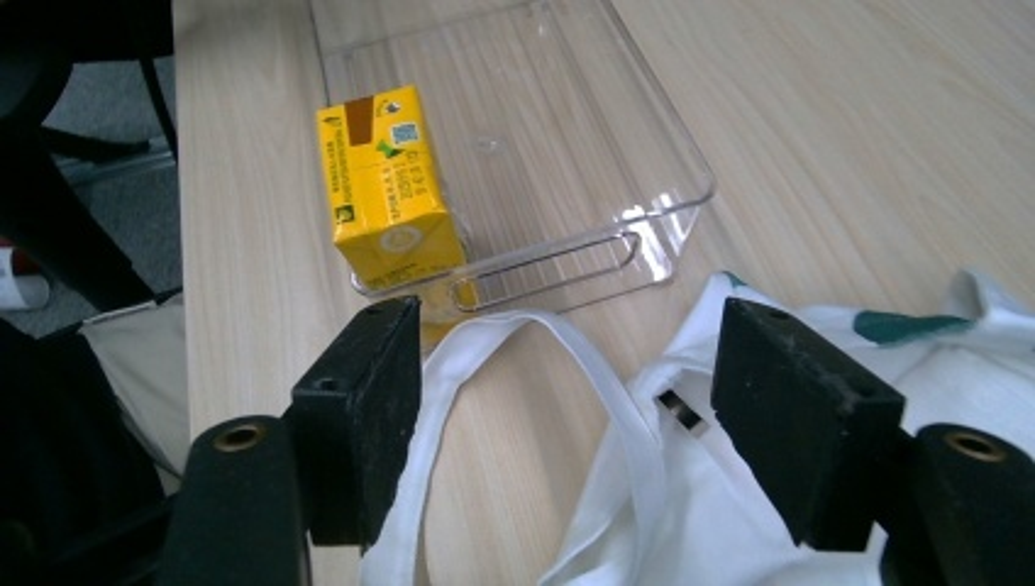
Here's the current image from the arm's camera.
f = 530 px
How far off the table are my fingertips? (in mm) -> The tips are 158 millimetres up.
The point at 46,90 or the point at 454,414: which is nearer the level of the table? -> It's the point at 454,414.
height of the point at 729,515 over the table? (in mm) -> Its height is 33 millimetres.
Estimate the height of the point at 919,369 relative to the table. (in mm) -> It's 40 millimetres up.
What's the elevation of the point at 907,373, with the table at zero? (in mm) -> Its height is 37 millimetres.
